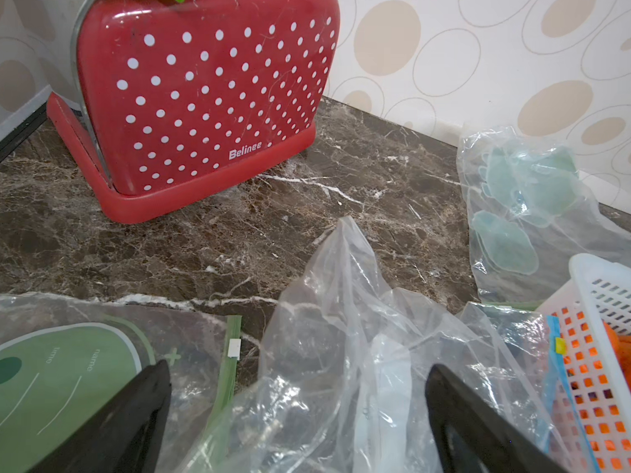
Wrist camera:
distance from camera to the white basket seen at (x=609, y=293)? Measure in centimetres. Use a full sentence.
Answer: The white basket is at a depth of 27.2 cm.
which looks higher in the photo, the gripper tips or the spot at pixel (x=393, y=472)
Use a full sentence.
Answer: In the photo, the gripper tips appear higher than the spot at pixel (x=393, y=472).
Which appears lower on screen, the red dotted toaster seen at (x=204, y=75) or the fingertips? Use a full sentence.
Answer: In the photo, the fingertips appear lower than the red dotted toaster seen at (x=204, y=75).
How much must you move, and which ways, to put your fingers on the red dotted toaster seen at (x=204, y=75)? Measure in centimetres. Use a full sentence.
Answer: The three-part move needed to put the fingertips on the red dotted toaster is 6.7 cm to the left, 8.6 cm up and 17.0 cm forward.
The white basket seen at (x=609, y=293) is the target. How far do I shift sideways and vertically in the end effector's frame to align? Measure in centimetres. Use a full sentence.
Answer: The sideways and vertical offset from the gripper's axis to the white basket seen at (x=609, y=293) is 30.9 cm to the right and 9.3 cm down.
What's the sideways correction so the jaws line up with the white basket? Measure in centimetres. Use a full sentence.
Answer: The arm's lateral step to align the jaws with the white basket is 30.9 cm to the right.
